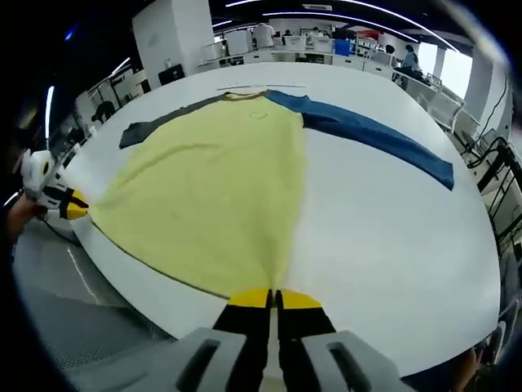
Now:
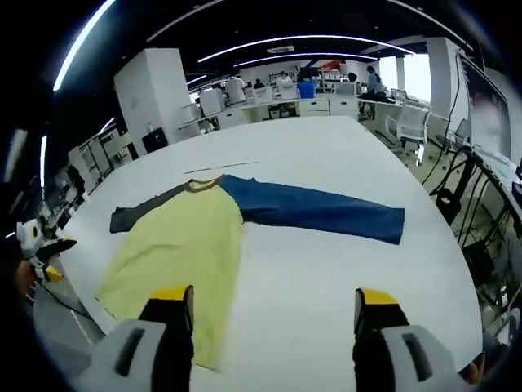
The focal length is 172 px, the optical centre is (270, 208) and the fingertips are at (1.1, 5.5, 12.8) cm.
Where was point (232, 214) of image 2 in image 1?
[289, 116]
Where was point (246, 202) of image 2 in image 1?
[303, 112]
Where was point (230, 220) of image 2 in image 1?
[288, 121]
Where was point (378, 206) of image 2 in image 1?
[431, 152]
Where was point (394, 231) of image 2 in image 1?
[446, 177]
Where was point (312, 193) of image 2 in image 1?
[371, 121]
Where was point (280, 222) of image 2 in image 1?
[345, 134]
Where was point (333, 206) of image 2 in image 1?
[393, 136]
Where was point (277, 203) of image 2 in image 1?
[338, 118]
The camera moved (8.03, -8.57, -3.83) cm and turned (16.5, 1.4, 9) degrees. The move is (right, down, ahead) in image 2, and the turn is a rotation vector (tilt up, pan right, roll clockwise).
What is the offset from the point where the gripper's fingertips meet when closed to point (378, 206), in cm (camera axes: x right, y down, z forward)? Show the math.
Same point in image 1: (431, 152)
Lens distortion: too large to triangulate
Depth by eye: about 28.3 cm
Right of the camera: about 20.7 cm
Down from the camera: about -0.5 cm
Offset = (right, down, depth) - fingertips = (20.7, -0.5, 28.3) - (1.1, 5.5, 12.8) = (19.6, -6.0, 15.5) cm
If I closed now, would that point be between the fingertips? no
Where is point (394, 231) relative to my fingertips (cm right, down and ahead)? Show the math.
Same point in image 1: (446, 177)
Lens distortion: too large to triangulate
Depth by eye: about 23.4 cm
Right of the camera: about 20.9 cm
Down from the camera: about 3.9 cm
Offset = (right, down, depth) - fingertips = (20.9, 3.9, 23.4) - (1.1, 5.5, 12.8) = (19.8, -1.6, 10.6) cm
If I closed now, would that point be between the fingertips? no
